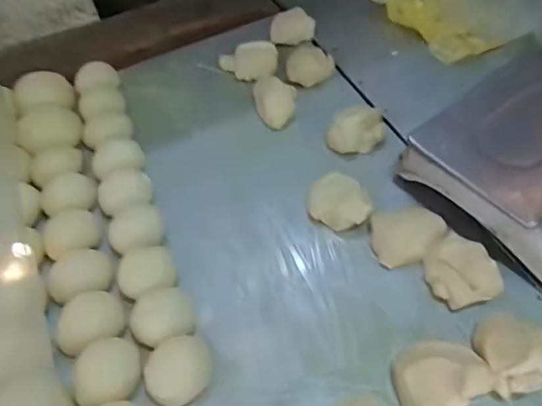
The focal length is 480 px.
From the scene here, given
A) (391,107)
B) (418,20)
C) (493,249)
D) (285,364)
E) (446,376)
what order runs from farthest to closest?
1. (391,107)
2. (418,20)
3. (493,249)
4. (285,364)
5. (446,376)

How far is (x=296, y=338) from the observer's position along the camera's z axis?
67.9 cm

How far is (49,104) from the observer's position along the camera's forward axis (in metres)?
0.971

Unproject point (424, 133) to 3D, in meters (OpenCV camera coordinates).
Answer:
(0.246, -0.112, 0.767)

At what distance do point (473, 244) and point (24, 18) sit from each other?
1.122 meters

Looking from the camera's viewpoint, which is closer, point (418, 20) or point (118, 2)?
point (418, 20)

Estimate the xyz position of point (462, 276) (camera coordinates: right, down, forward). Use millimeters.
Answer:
(273, 105, 683)

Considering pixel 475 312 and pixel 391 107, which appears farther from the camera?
pixel 391 107

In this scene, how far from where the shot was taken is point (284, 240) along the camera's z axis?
778 mm

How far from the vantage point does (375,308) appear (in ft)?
2.283

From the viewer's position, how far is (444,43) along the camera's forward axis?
1018mm

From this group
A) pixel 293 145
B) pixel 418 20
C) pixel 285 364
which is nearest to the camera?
pixel 285 364

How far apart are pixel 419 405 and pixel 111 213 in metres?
0.554

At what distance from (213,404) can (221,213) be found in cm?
31.2

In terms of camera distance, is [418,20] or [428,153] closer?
[428,153]

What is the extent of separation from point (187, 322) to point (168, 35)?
727mm

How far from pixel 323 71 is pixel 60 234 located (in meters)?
0.603

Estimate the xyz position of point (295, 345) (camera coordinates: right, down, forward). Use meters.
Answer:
(0.035, 0.200, 0.671)

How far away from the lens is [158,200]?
82.6cm

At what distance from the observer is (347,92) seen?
3.233 feet

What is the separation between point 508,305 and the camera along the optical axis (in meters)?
0.654

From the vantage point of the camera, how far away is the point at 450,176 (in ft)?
2.433

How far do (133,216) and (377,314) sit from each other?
42.3 centimetres
